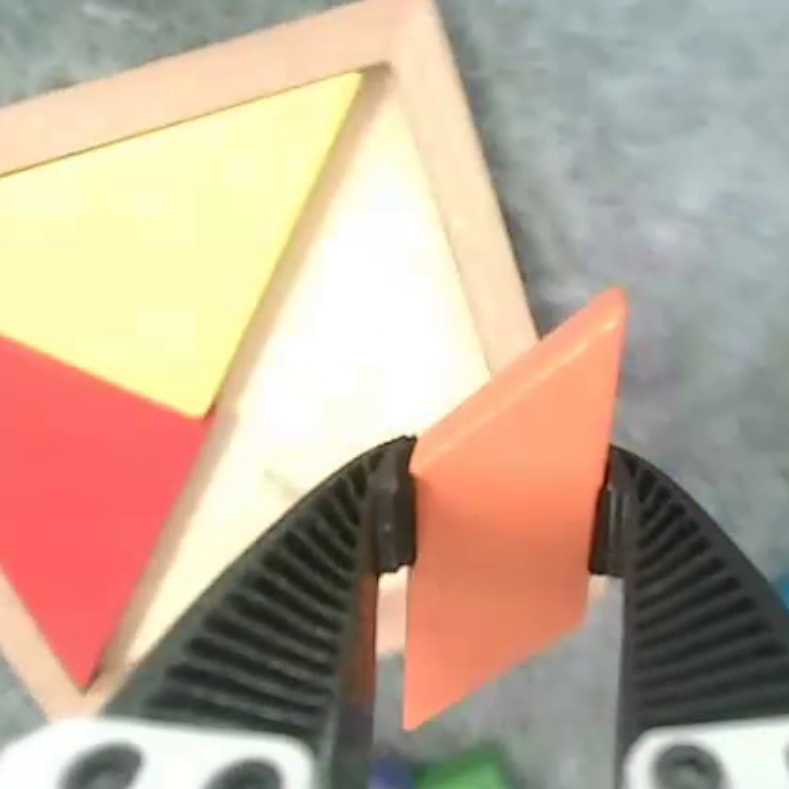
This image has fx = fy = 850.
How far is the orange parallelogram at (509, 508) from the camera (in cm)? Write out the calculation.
Actual span: about 2.7 cm
Endpoints: (415, 496), (594, 519)
Apparent span = sqrt((594 - 415)^2 + (519 - 496)^2) = 180 px
Depth = focal length * actual span / apparent span = 850 * 2.7 / 180 = 12.8 cm
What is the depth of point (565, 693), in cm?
21.3
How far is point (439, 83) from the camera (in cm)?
15.1
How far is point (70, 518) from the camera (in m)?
0.170
